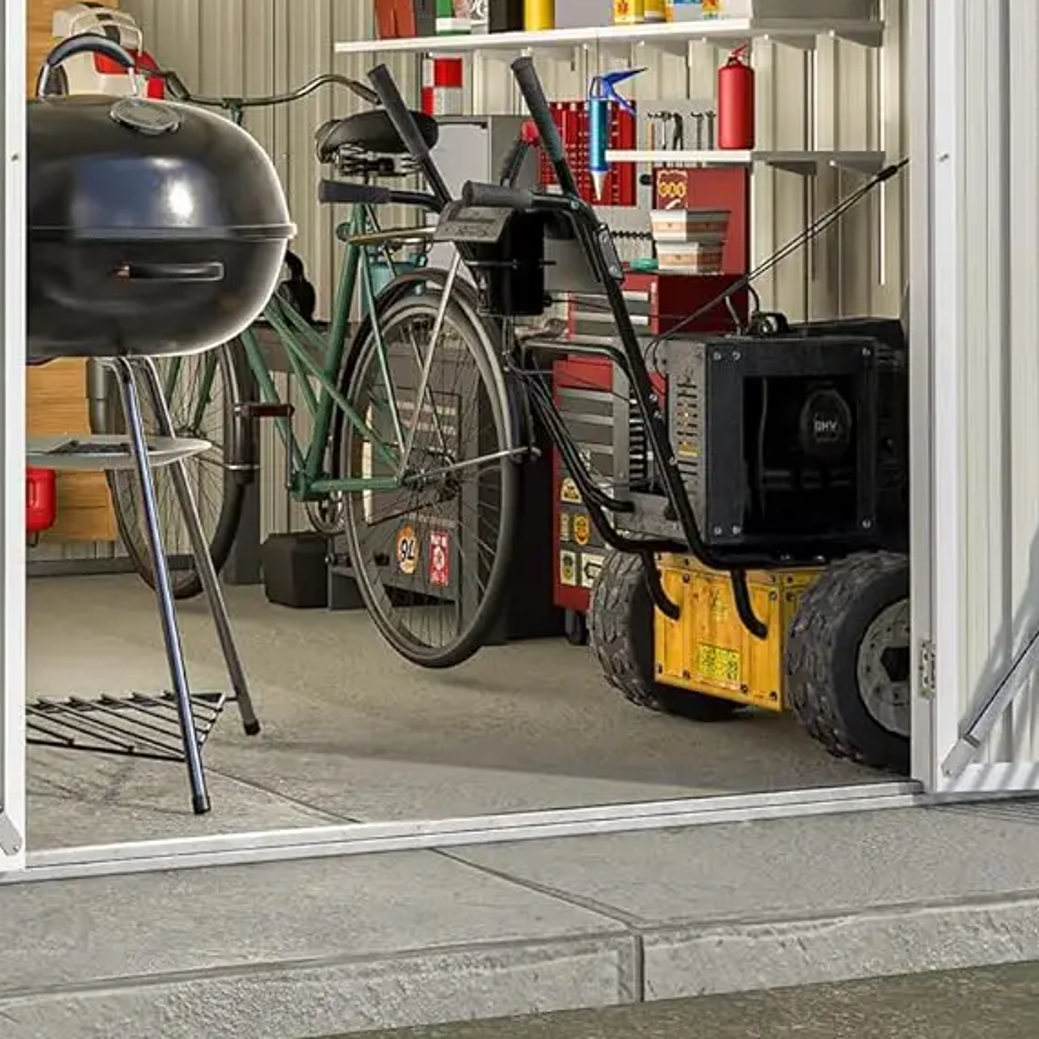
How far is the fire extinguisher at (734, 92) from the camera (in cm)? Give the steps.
Opposite edges: (736, 47), (735, 150)
True span ≈ 25.2 cm
Span in pixels = sqrt((736 - 735)^2 + (150 - 47)^2) = 103 px
Focal length ≈ 3560 px
Distance from the camera = focal length * true span / span in pixels = 3560 * 25.2 / 103 = 871.0 cm
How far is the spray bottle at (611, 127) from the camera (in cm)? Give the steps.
Opposite edges: (614, 70), (613, 204)
True span ≈ 34.6 cm
Span in pixels = sqrt((614 - 613)^2 + (204 - 70)^2) = 134 px
Distance from the camera = focal length * true span / span in pixels = 3560 * 34.6 / 134 = 919.2 cm
